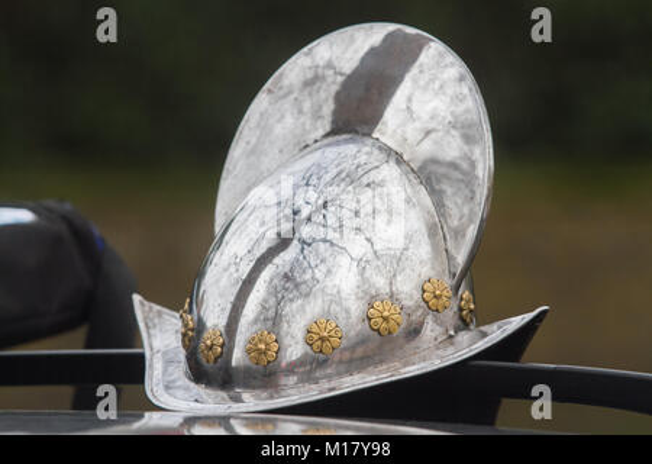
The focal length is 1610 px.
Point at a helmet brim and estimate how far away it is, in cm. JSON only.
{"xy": [220, 402], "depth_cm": 108.1}
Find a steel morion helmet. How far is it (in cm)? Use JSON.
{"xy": [338, 232], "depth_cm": 112.3}
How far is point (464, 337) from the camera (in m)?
1.139
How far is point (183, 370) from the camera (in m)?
1.155
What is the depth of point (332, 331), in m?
1.096
